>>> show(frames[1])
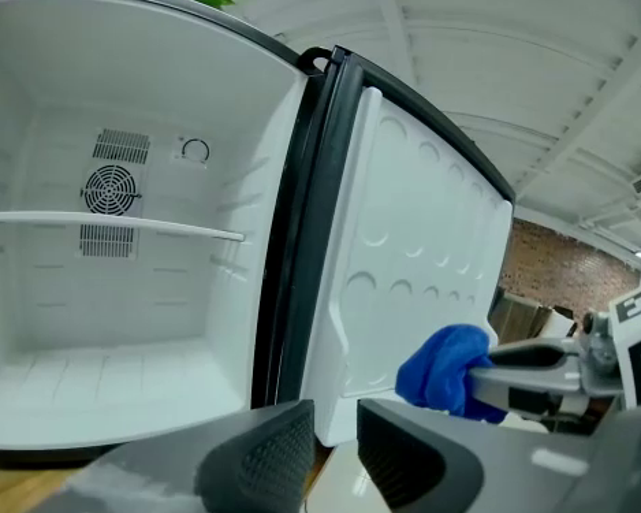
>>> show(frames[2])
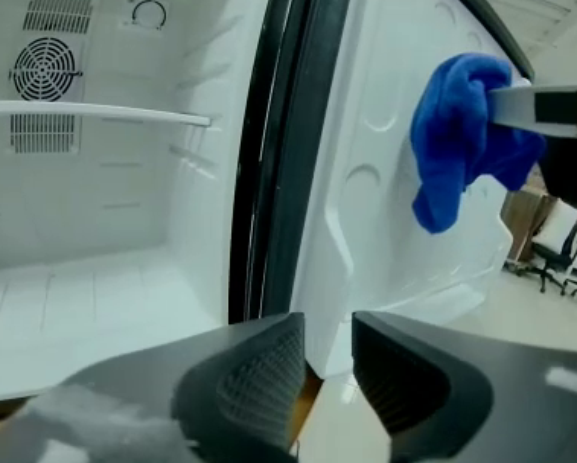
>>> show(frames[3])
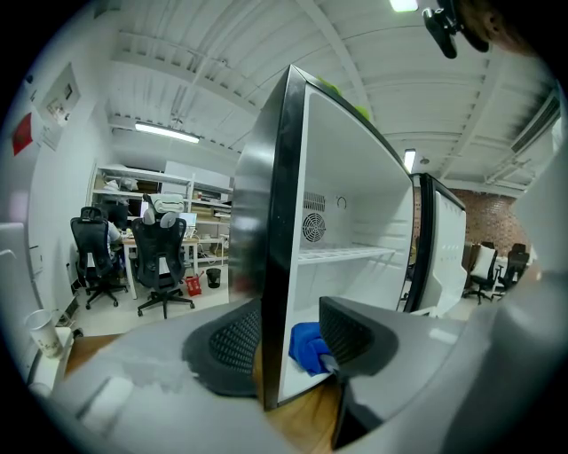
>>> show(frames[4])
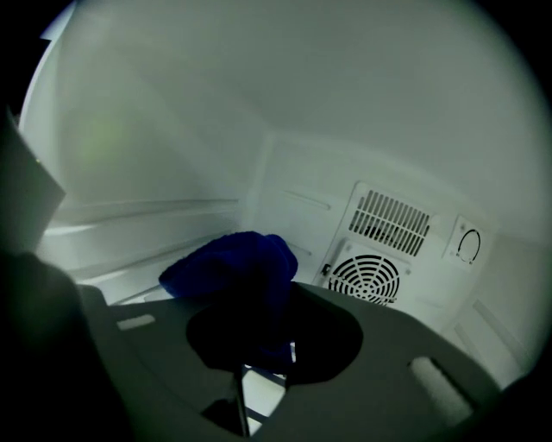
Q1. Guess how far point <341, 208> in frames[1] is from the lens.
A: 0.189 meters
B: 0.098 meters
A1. A: 0.189 meters

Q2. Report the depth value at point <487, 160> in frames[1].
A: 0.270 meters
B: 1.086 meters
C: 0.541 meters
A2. A: 0.270 meters

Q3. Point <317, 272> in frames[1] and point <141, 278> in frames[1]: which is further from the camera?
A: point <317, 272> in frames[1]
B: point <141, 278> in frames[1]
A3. B: point <141, 278> in frames[1]

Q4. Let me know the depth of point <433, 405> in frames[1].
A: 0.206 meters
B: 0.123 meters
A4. B: 0.123 meters

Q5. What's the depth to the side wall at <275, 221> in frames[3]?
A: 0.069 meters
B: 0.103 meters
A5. B: 0.103 meters

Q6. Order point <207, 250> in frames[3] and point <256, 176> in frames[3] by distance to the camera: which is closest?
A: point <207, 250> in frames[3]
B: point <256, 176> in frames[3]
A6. B: point <256, 176> in frames[3]

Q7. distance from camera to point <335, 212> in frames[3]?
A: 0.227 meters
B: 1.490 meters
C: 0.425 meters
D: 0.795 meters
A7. C: 0.425 meters

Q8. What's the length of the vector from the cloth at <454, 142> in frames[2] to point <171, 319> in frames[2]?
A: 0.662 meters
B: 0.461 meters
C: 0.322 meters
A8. C: 0.322 meters

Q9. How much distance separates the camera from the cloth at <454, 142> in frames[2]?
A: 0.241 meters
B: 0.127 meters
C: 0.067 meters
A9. B: 0.127 meters

